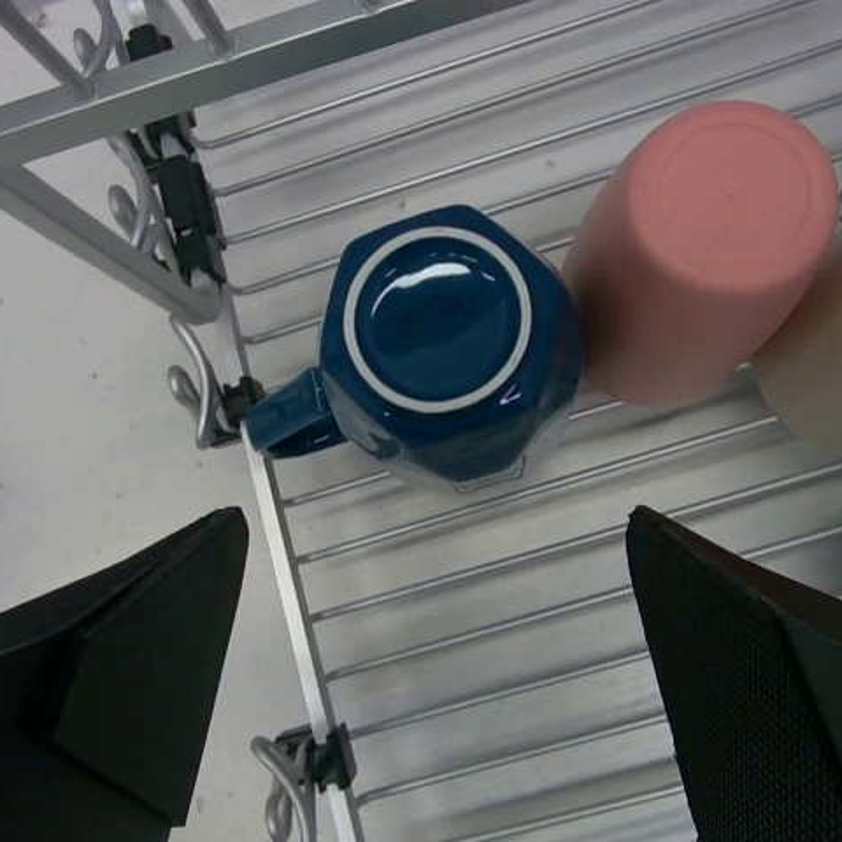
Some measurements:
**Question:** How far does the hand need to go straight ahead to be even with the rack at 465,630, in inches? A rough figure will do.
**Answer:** Roughly 2 inches.

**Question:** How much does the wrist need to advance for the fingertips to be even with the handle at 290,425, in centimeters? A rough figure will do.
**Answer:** Approx. 6 centimeters.

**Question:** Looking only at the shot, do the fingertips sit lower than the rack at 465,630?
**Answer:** No.

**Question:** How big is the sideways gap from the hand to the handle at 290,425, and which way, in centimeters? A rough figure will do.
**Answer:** Something like 5 centimeters to the left.

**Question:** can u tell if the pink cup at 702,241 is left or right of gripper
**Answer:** right

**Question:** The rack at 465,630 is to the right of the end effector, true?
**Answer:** Yes.

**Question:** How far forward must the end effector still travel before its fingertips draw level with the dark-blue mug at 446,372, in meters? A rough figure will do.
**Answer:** Approx. 0.04 meters.

